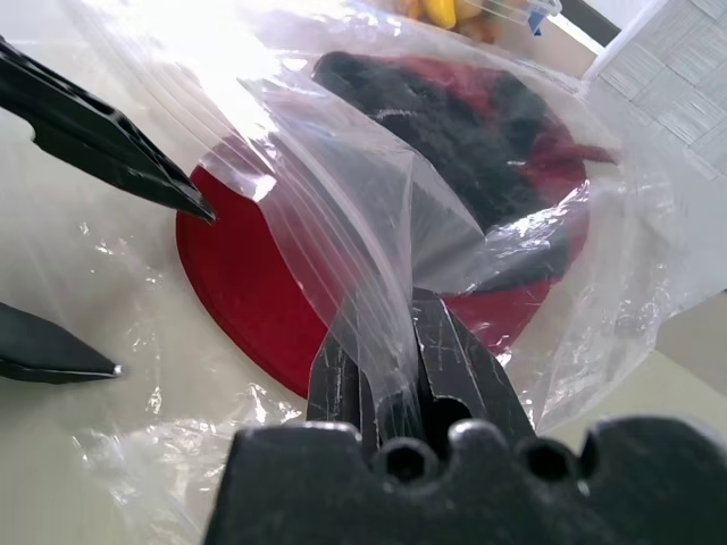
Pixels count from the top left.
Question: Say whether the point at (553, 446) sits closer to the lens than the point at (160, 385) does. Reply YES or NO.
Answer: YES.

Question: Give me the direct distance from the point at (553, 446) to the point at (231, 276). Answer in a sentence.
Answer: They're about 17.5cm apart.

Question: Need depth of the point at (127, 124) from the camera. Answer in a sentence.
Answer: It's 15.7cm away.

